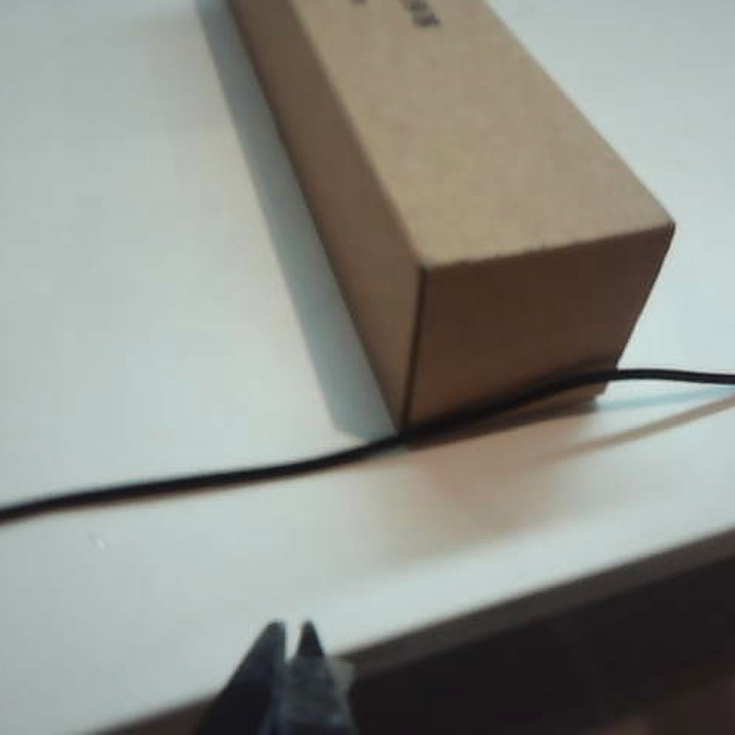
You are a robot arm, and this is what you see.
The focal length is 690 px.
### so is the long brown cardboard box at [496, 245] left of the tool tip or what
No.

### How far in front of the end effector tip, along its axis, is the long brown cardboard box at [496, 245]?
8.9 cm from the fingertips.

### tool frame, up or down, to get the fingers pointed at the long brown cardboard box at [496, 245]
Move up.

